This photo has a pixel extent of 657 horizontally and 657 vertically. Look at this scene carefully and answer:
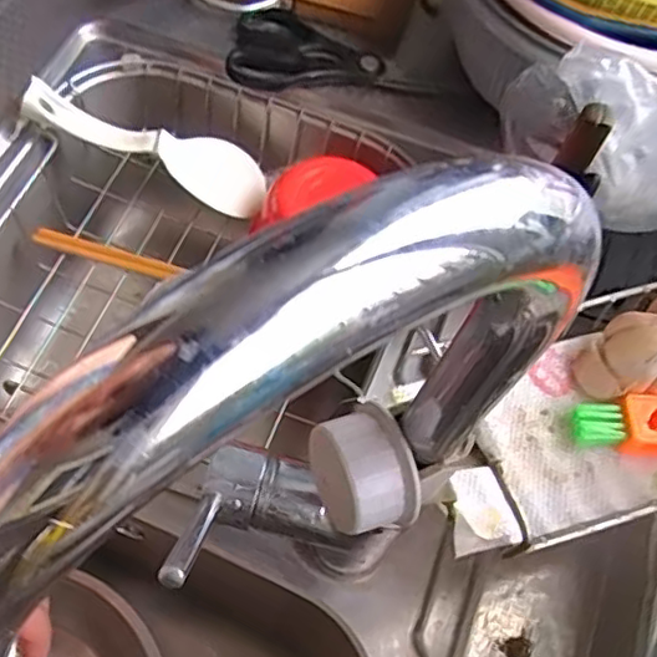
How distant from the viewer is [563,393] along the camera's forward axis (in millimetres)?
365

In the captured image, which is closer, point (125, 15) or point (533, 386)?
point (533, 386)

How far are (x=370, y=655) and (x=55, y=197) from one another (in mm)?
437

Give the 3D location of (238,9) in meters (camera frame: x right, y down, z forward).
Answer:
(-0.080, -0.259, 0.633)

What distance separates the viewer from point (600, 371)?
0.360 meters

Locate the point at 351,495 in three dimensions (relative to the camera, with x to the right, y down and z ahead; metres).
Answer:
(0.008, 0.065, 0.263)

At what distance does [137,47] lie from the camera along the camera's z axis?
60.9 centimetres

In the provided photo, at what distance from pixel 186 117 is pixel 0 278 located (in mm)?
212

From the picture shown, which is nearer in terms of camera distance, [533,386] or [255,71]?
[533,386]

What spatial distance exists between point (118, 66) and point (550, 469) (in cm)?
47.2

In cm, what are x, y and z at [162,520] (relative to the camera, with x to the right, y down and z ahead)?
(-9.8, 11.4, 39.3)

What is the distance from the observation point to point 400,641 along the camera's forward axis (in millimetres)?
381

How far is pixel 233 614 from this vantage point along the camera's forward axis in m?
0.508

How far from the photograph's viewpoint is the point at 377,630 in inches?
15.10

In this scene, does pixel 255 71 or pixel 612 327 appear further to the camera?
pixel 255 71

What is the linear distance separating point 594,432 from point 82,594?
0.364 m

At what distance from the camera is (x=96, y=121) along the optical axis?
558 mm

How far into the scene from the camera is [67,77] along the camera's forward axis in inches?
22.73

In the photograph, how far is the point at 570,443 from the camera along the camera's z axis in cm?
35.0

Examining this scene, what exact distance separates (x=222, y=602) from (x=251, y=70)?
1.386 ft

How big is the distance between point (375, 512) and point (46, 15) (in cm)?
54.8
